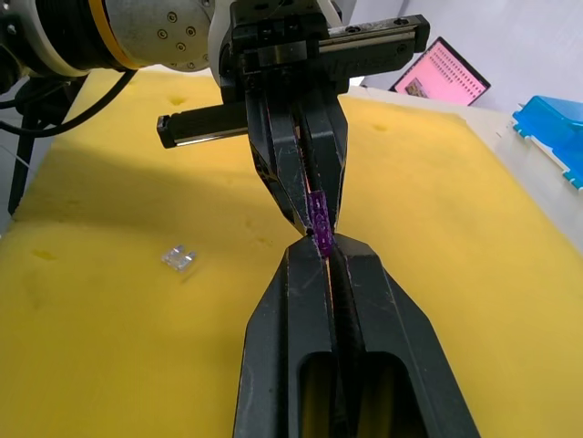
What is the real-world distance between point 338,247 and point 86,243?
0.687 feet

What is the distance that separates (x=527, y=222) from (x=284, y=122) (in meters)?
0.395

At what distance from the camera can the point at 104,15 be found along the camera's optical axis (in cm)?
19.1

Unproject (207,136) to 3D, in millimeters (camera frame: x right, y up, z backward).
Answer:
(-38, 34, -154)

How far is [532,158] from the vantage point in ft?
1.627

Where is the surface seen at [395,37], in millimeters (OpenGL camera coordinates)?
(37, 66, -133)

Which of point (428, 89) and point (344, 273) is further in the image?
point (428, 89)

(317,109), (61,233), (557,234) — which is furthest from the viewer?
(557,234)

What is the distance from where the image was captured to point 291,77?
0.136 m

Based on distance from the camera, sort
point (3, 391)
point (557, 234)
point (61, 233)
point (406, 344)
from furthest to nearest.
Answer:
point (557, 234) → point (61, 233) → point (3, 391) → point (406, 344)

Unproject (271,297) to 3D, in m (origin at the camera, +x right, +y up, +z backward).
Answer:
(-0.005, -0.016, -0.073)

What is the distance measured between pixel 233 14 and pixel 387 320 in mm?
124

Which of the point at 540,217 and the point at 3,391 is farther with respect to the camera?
the point at 540,217

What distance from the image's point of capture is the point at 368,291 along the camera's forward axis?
71 millimetres

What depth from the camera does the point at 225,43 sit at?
0.151 m

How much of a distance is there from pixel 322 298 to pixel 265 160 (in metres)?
0.064

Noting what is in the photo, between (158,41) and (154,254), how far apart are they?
0.433 ft

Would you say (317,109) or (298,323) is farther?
(317,109)

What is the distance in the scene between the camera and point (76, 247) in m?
0.230

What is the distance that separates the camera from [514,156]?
0.519m

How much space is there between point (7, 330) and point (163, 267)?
0.086 metres

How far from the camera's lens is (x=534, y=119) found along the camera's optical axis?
0.496 m

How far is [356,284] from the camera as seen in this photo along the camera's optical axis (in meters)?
0.072
